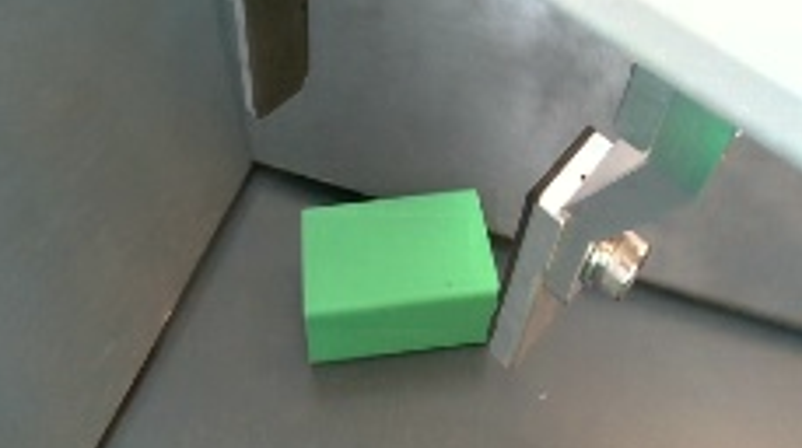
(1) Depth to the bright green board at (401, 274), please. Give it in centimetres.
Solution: 28.6 cm.
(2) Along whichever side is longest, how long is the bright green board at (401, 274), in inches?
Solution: It's 3.9 in long.
